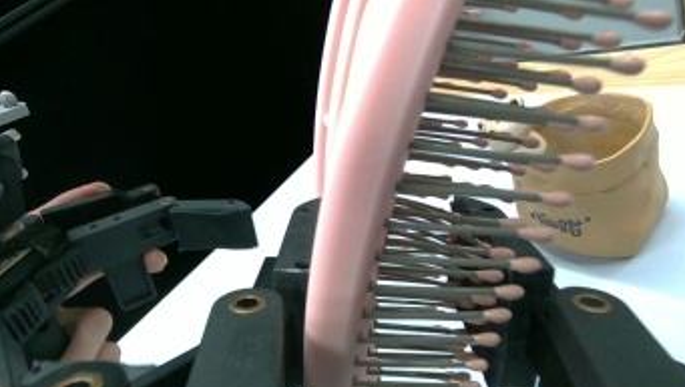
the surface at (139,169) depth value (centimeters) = 114.1
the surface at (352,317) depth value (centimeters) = 6.4
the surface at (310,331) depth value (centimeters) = 6.5
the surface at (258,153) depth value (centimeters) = 141.9
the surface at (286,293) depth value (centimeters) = 7.7
